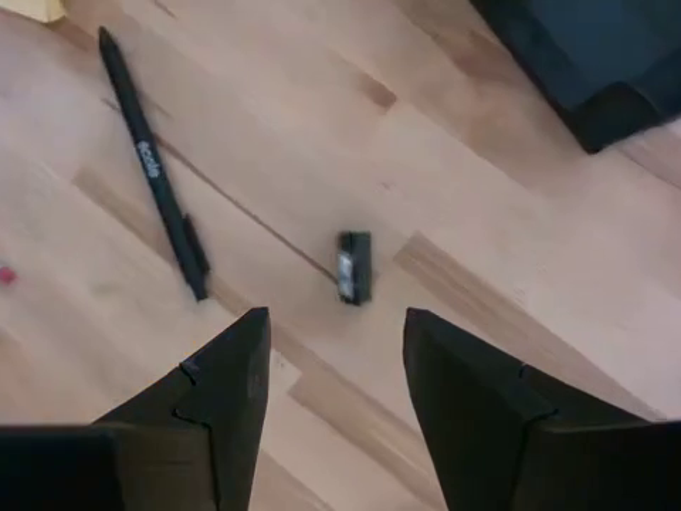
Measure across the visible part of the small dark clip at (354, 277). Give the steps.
Physical span ≈ 3.4 cm
Opposite edges: (354, 232), (354, 304)
Apparent span = 304 - 232 = 72 px
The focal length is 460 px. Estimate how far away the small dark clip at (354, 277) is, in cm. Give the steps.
Distance from the camera = focal length × physical span / apparent span = 460 × 3.4 / 72 = 21.7 cm
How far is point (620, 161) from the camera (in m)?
0.202
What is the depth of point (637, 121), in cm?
18.4
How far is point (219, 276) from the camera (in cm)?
22.9
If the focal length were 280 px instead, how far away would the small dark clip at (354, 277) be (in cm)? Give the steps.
Distance from the camera = focal length × physical span / apparent span = 280 × 3.4 / 72 = 13.2 cm
